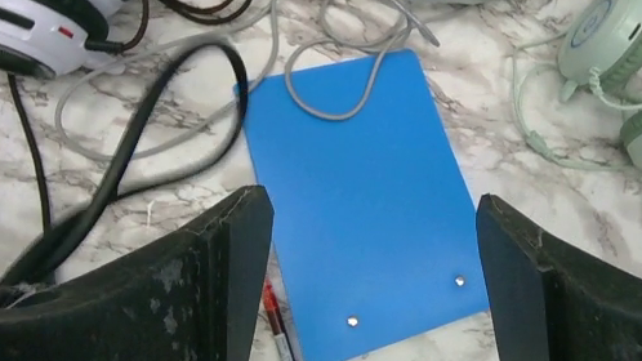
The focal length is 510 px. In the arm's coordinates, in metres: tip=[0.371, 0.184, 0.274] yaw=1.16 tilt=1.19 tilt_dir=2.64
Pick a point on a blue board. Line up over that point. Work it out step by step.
Blue board: pixel (360, 203)
Where the gripper would land: (311, 267)
Gap right in the image ≈ 0.036 m
Gap up in the image ≈ 0.050 m
Image right, in the arm's axes = (cos(yaw), sin(yaw)) = (cos(1.16), sin(1.16)) = (0.399, 0.917)
Image up, in the arm's axes = (-sin(yaw), cos(yaw)) = (-0.917, 0.399)
Move = gap right × image right + gap up × image up = 0.036 × (0.399, 0.917) + 0.050 × (-0.917, 0.399) = (-0.031, 0.053) m
Goal = tip + move = (0.371, 0.184) + (-0.031, 0.053) = (0.340, 0.237) m
Distance to move = √((-0.031)² + 0.053²) = 0.061 m
Lined up to begin with (within 0.02 m)? 0.061 ≥ 0.02, so no
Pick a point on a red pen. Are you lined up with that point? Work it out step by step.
Red pen: pixel (284, 346)
Where the gripper would land: (311, 267)
Gap right in the image ≈ -0.016 m
Gap up in the image ≈ -0.055 m
Image right, in the arm's axes = (cos(yaw), sin(yaw)) = (cos(1.16), sin(1.16)) = (0.399, 0.917)
Image up, in the arm's axes = (-sin(yaw), cos(yaw)) = (-0.917, 0.399)
Move = gap right × image right + gap up × image up = -0.016 × (0.399, 0.917) + (-0.055) × (-0.917, 0.399) = (0.044, -0.037) m
Goal = tip + move = (0.371, 0.184) + (0.044, -0.037) = (0.415, 0.147) m
Distance to move = √(0.044² + (-0.037)²) = 0.057 m
Lined up (within 0.02 m)? 0.057 ≥ 0.02, so no
